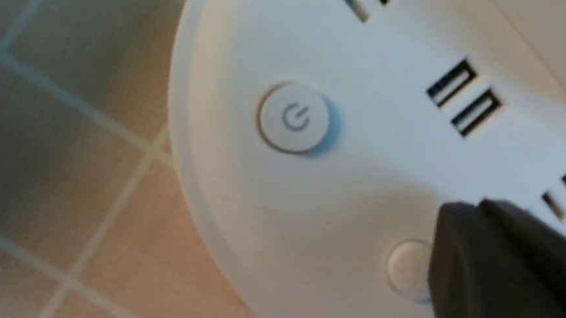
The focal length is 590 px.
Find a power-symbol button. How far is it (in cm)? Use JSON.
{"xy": [295, 117], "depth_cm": 12.6}
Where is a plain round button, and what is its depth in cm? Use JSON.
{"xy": [407, 266], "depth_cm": 12.6}
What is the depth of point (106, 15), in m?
0.16
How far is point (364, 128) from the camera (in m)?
0.13
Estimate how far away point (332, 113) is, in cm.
12.9
